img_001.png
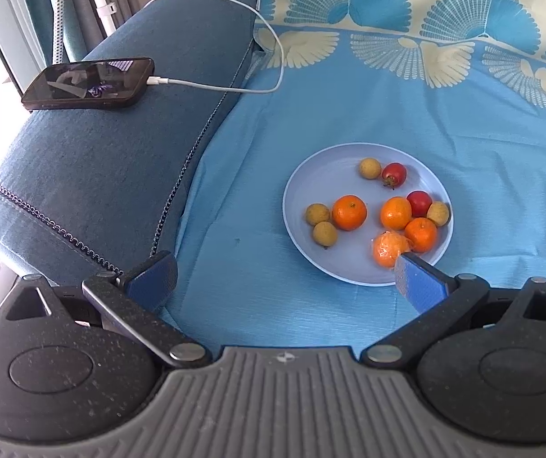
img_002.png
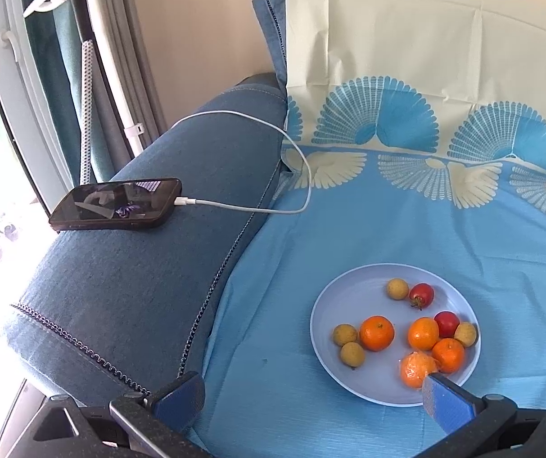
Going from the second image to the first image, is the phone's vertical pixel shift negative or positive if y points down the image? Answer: negative
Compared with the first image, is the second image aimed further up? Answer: yes
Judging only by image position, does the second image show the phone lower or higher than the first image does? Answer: lower
